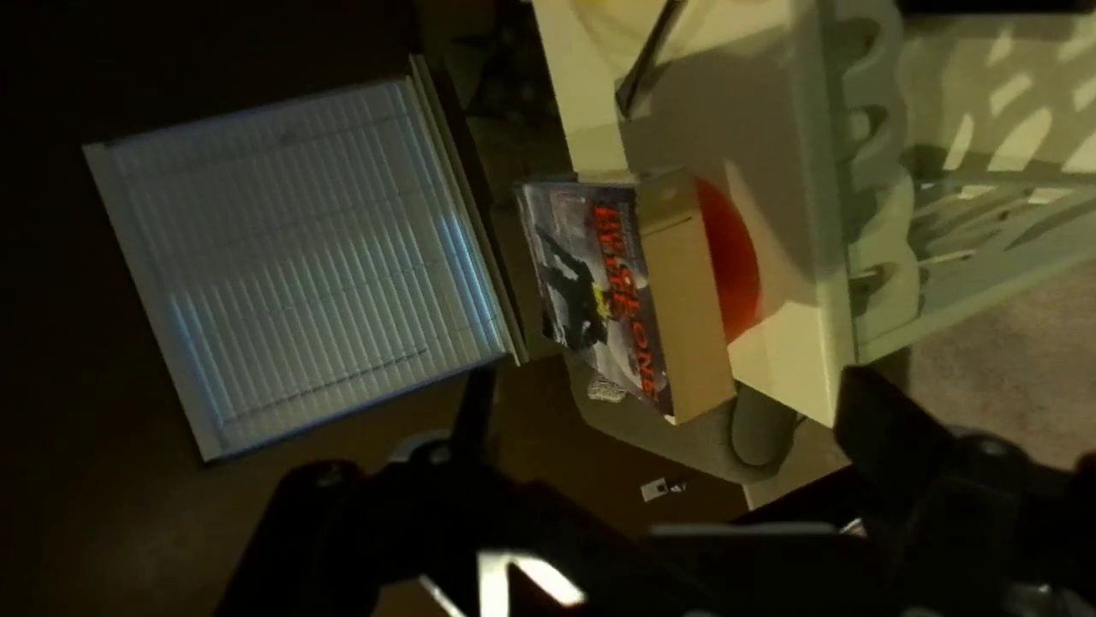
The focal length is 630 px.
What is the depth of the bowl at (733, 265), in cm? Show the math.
True size ≈ 7.4 cm
Opposite edges: (720, 191), (747, 329)
Size in pixels = √((747 − 720)² + (329 − 191)²) = 141 px
Depth = focal length × true size / size in pixels = 630 × 7.4 / 141 = 33.1 cm
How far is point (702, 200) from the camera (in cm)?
32.4
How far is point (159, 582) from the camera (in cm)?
222.6
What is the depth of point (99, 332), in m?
2.171
